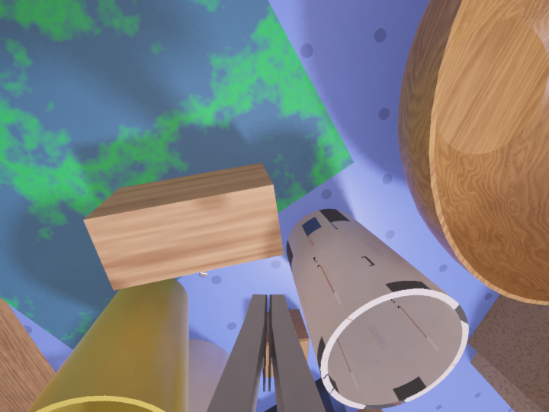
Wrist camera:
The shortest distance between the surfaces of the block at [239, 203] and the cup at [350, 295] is 2 cm.
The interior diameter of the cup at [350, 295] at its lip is 7 cm.
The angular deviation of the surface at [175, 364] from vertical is 6 degrees.
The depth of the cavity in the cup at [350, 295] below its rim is 11 cm.
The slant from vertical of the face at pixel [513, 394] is 0 degrees.
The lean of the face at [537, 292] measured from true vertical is 4 degrees.
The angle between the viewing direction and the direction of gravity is 23 degrees.
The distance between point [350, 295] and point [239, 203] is 7 cm.
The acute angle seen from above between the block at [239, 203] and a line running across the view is 8 degrees.
